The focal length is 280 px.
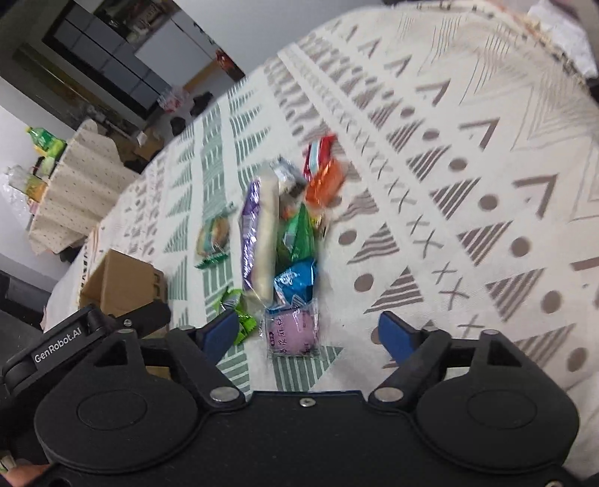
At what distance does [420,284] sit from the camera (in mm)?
194

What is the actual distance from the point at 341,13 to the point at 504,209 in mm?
1530

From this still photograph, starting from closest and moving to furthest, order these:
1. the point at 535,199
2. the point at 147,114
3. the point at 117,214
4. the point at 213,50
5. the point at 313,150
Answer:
the point at 535,199 < the point at 313,150 < the point at 117,214 < the point at 213,50 < the point at 147,114

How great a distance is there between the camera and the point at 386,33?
0.33 metres

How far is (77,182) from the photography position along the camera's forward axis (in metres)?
0.73

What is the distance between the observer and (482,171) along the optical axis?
0.20m

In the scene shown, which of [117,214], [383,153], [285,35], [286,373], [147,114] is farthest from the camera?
[147,114]

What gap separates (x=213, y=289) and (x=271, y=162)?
0.18 m

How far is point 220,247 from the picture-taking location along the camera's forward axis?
32.4 cm

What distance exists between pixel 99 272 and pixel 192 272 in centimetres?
15.5

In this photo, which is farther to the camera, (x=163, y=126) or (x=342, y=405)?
(x=163, y=126)

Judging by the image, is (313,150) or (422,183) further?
(313,150)

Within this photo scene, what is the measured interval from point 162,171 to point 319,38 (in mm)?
454

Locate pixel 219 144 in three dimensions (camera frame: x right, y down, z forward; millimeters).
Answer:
(-157, -183, 464)

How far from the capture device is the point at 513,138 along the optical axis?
0.18m

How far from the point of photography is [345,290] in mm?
226

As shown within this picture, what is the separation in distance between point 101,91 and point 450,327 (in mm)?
3686

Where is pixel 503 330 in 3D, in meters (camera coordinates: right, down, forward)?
(0.130, 0.056, 0.145)

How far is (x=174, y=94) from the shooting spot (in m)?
2.06

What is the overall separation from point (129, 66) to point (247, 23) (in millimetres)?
2170

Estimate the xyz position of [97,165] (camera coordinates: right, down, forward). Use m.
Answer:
(-0.787, -0.306, 0.800)

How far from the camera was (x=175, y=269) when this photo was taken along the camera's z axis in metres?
0.38

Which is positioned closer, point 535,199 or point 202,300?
point 535,199
